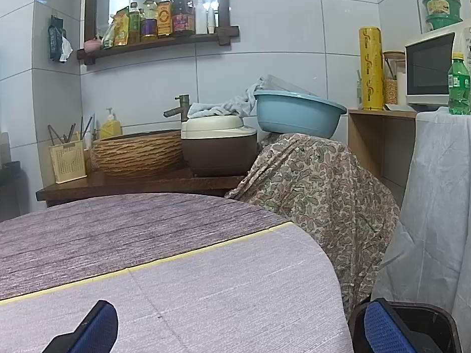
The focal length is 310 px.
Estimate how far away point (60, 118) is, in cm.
113.1
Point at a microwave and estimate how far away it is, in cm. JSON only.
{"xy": [429, 56], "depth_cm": 74.0}
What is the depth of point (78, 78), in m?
1.238
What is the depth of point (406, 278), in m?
0.733
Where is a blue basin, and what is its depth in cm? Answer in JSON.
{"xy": [283, 112], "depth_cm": 99.1}
